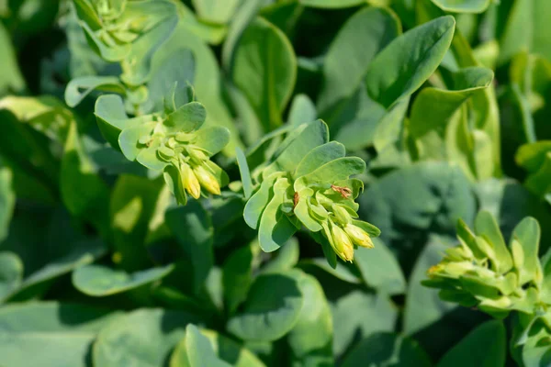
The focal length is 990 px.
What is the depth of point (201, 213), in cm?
47.9
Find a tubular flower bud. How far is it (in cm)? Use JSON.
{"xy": [190, 181], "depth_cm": 40.3}
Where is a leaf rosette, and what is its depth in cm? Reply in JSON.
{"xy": [309, 194], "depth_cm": 40.9}
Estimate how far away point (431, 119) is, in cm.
51.0
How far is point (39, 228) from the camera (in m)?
0.61
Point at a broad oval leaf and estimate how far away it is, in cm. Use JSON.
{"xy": [265, 71], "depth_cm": 56.4}
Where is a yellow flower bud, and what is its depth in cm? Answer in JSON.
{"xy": [342, 244], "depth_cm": 39.0}
